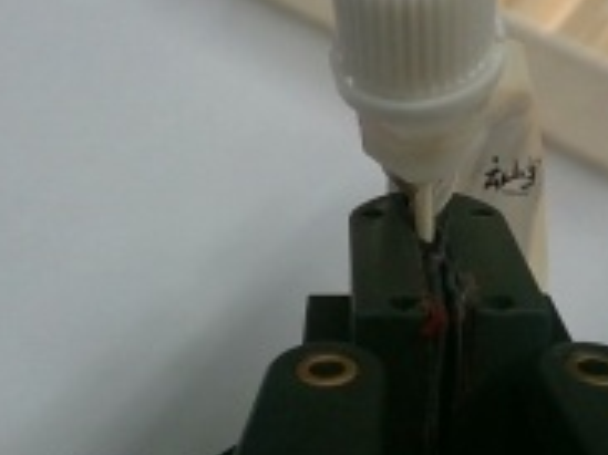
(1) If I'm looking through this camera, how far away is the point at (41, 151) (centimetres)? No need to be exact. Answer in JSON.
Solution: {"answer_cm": 26}
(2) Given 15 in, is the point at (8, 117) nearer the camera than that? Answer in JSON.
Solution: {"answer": true}
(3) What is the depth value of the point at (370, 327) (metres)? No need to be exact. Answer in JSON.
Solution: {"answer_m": 0.08}
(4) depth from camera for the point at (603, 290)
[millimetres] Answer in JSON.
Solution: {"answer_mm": 236}
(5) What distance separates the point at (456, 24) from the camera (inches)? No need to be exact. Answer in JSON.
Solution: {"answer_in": 3}
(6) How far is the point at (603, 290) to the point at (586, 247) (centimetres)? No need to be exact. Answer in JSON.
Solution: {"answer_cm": 2}
